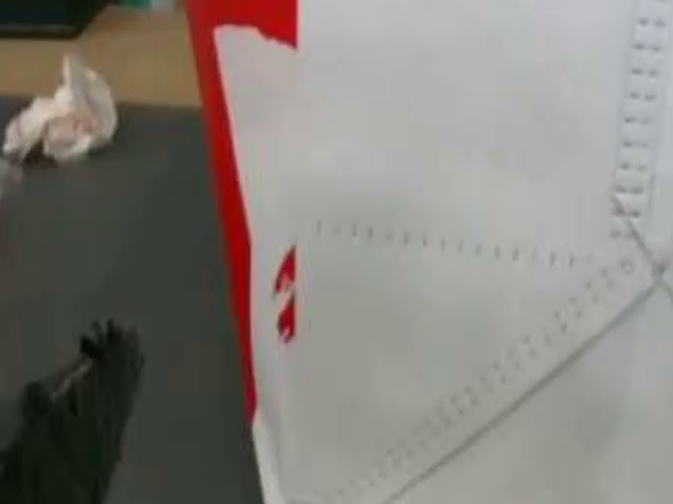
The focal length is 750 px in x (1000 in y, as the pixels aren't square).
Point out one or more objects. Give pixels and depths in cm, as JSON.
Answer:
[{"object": "bag", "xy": [601, 186], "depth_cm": 19.2}]

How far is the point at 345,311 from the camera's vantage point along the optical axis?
0.709 ft

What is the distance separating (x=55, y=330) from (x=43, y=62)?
0.360m

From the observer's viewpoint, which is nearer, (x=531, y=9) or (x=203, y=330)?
(x=531, y=9)

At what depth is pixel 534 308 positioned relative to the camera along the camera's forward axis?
7.98 inches

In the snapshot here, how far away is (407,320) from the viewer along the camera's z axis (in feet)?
0.695

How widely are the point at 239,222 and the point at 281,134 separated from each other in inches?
1.37

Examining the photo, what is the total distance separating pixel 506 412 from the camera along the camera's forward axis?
211mm

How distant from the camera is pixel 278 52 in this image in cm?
20.8

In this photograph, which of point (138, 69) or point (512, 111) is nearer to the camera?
point (512, 111)

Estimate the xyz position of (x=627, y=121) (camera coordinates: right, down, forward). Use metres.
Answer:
(0.074, -0.025, 0.188)

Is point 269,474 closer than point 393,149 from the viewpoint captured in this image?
No

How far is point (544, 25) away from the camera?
7.37 inches

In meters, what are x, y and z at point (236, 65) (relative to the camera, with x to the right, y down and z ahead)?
(-0.028, -0.039, 0.221)

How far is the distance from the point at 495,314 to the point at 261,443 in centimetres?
9.2

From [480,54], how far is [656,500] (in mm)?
111

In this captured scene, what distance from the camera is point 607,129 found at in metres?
0.189

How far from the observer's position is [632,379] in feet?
0.663
